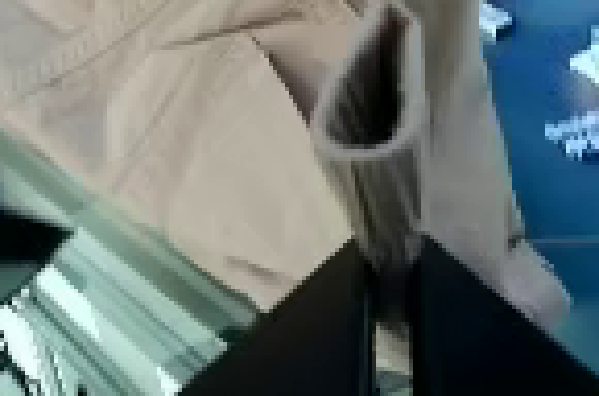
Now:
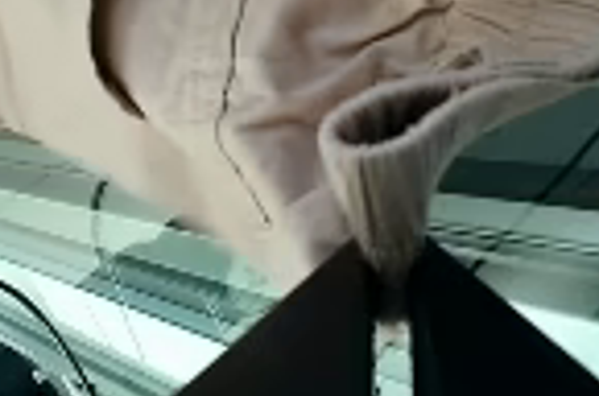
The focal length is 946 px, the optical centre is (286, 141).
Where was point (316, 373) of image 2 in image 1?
on the gripper
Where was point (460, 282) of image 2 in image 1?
on the gripper
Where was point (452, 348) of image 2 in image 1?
on the gripper
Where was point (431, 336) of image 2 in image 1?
on the gripper
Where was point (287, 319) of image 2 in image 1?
on the gripper
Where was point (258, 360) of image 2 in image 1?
on the gripper
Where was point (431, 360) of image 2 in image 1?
on the gripper
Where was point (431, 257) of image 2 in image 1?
on the gripper
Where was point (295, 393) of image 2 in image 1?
on the gripper
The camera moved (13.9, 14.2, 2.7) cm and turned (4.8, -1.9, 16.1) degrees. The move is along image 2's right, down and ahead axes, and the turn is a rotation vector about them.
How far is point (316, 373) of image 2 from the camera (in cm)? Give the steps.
Match in image 1: it moves with the camera, so can't triangulate
Depth: about 11.0 cm
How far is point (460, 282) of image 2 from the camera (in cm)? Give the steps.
Match in image 1: it moves with the camera, so can't triangulate
Depth: about 13.7 cm
